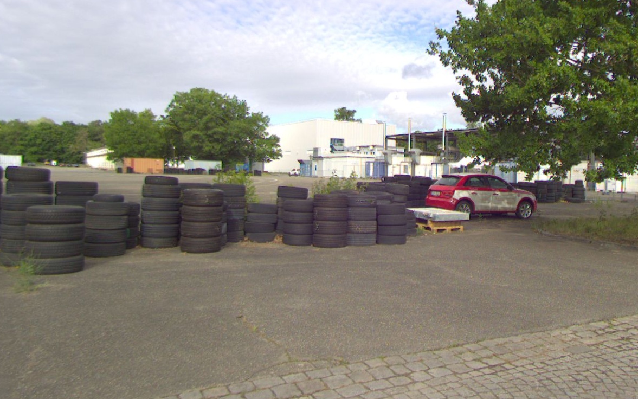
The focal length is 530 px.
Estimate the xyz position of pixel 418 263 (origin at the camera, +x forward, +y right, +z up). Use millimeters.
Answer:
(8050, 1525, -938)

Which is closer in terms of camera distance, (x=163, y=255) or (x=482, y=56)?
(x=163, y=255)

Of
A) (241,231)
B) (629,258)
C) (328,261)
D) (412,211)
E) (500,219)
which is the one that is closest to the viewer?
(328,261)

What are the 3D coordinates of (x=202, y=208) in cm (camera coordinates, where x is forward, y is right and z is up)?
(916, -192, -14)

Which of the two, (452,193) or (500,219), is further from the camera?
(452,193)

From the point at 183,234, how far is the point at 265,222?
207 centimetres

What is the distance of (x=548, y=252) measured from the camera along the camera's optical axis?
9300 millimetres

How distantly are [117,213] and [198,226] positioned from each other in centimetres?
124

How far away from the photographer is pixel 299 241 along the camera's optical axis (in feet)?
34.2

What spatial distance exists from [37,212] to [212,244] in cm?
289

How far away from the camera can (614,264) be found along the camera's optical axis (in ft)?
27.0

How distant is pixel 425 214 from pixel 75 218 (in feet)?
28.1

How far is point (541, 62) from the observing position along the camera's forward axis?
12.8 meters

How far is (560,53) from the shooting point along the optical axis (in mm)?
11184

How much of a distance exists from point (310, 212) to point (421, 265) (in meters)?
3.23

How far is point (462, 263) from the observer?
26.7 feet

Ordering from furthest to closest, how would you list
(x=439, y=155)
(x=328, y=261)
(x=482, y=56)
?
(x=439, y=155), (x=482, y=56), (x=328, y=261)

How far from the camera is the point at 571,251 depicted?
370 inches

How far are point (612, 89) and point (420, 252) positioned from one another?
414 cm

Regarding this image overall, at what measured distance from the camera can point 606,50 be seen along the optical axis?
10.2 metres

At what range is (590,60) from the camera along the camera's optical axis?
11787mm

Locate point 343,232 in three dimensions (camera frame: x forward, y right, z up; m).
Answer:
(10.63, 0.52, -0.63)
